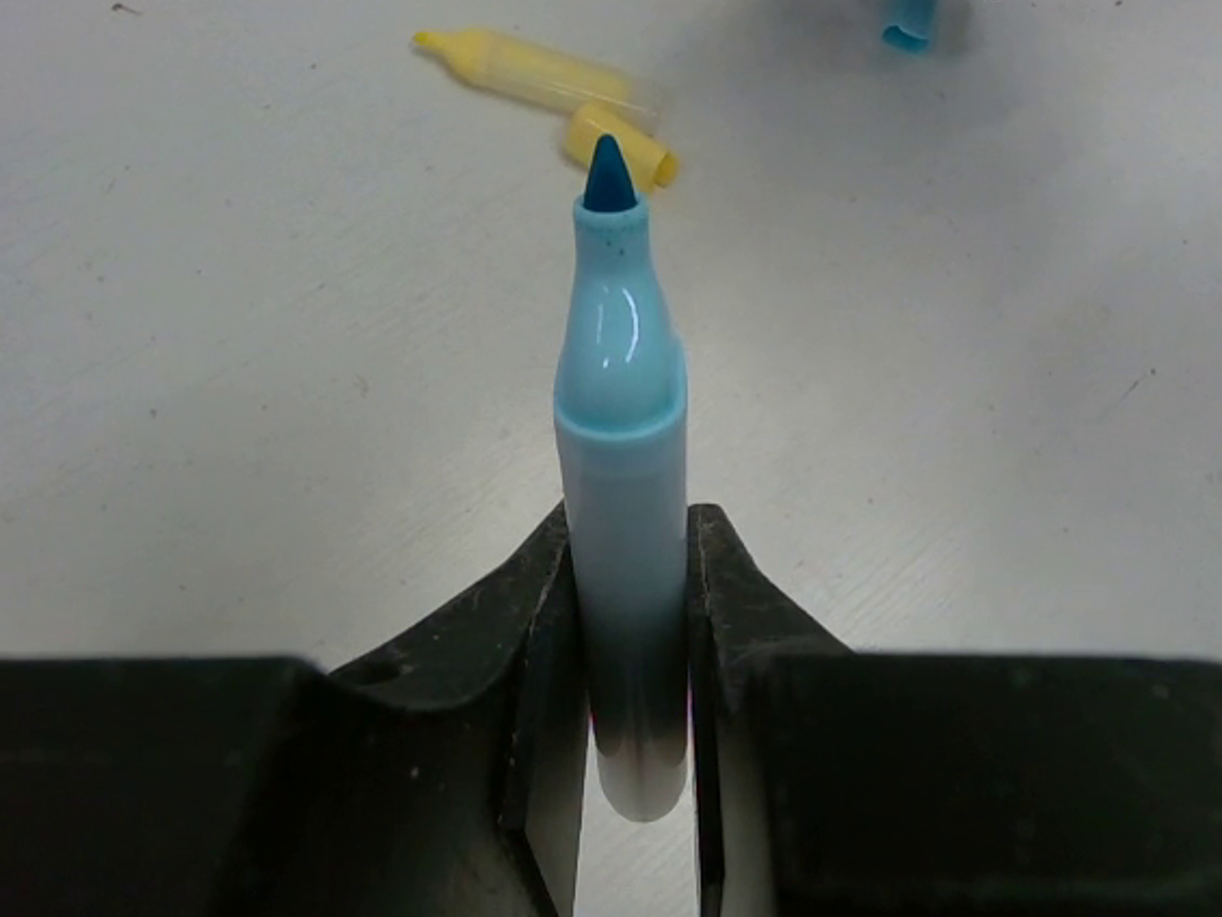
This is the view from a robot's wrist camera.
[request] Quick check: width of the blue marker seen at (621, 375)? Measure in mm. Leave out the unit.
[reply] 14
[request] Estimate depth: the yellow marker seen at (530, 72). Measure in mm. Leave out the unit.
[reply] 342
